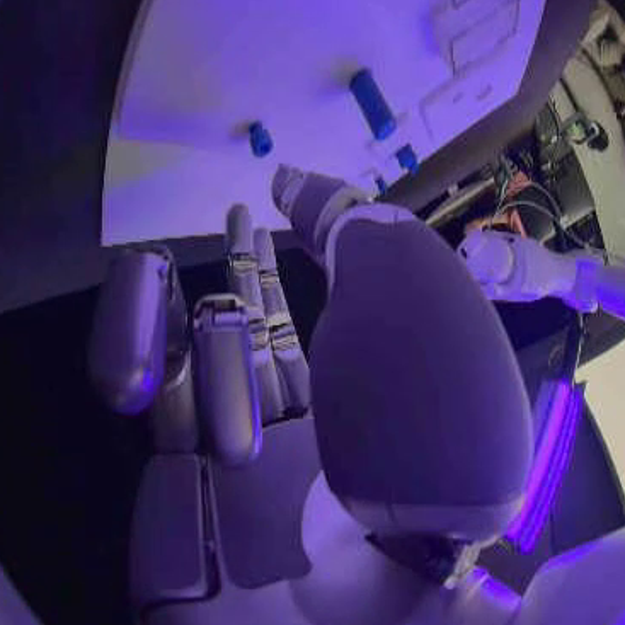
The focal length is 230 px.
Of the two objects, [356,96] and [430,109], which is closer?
[356,96]

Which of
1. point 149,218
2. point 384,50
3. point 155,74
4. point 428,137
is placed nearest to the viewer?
point 155,74

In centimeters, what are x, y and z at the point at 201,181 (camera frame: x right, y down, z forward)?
(-8.7, -7.9, 15.1)

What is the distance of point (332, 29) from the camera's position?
84 millimetres

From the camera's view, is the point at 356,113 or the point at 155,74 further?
the point at 356,113

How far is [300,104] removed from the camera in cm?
12.6

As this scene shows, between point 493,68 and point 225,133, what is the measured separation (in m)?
0.269

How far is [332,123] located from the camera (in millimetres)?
158

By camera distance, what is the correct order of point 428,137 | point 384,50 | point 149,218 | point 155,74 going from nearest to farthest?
point 155,74 → point 384,50 → point 149,218 → point 428,137

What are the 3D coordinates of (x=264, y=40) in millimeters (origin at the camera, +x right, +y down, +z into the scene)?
(-25, -105, 76)

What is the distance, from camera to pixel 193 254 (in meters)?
0.265

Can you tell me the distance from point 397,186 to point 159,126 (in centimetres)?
40.1

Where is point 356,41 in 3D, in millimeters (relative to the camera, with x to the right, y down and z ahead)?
(25, -129, 94)

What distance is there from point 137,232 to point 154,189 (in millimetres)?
52

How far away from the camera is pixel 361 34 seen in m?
0.091

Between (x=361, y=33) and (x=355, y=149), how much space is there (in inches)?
4.76

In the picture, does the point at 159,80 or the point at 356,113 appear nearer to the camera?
the point at 159,80

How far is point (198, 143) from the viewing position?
0.117m

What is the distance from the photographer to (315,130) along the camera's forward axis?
0.157m

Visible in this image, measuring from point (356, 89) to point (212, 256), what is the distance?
25.6 centimetres

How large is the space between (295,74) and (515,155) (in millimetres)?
786

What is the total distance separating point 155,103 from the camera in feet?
0.255

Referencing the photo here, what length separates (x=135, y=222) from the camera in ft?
0.487
